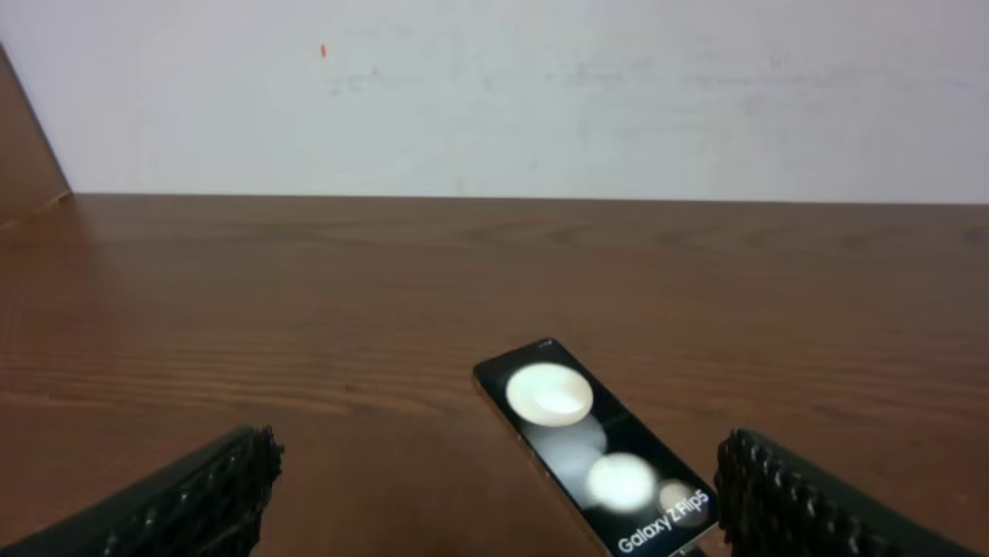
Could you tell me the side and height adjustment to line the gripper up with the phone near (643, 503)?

3.0 inches right and 5.7 inches down, roughly.

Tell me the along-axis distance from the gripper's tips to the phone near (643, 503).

Approximately 4.3 inches.

